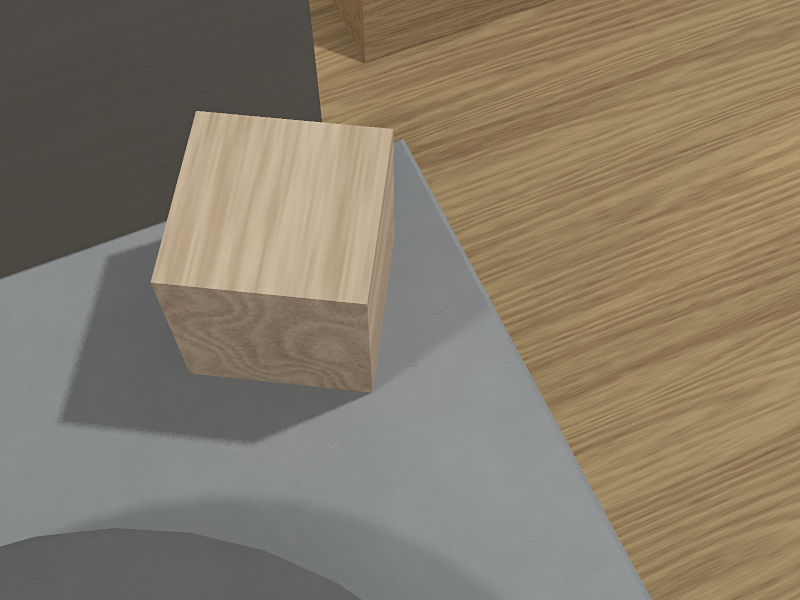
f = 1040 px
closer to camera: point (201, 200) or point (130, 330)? point (201, 200)
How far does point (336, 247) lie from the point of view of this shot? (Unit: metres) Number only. 0.267
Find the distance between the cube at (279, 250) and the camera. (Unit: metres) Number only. 0.267
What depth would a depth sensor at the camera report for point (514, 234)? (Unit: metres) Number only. 1.287
